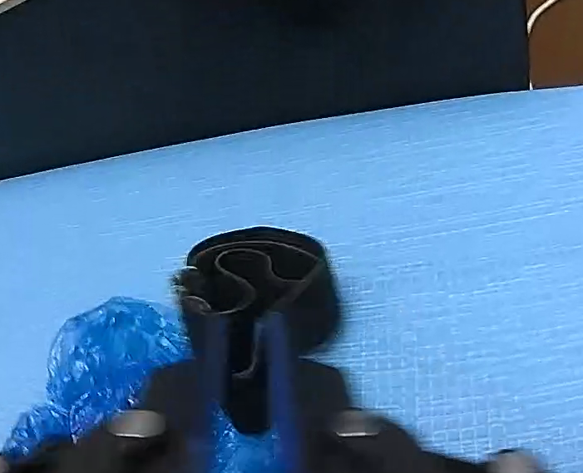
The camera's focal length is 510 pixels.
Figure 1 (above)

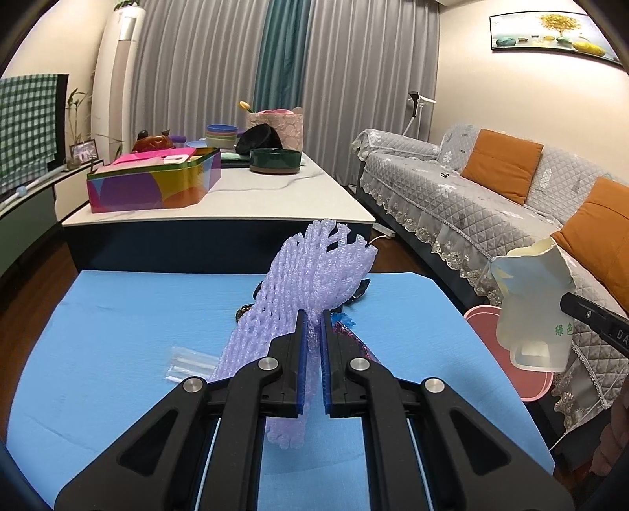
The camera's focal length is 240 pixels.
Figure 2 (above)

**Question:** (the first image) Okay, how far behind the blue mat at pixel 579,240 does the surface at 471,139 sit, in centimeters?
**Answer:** 3.6 cm, approximately.

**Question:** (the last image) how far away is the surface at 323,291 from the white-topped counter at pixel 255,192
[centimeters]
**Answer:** My estimate is 35.5 cm.

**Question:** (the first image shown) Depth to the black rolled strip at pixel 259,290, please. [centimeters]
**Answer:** Looks like 13.9 cm.

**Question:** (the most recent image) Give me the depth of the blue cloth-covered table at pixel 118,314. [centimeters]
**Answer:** 25.4 cm or so.

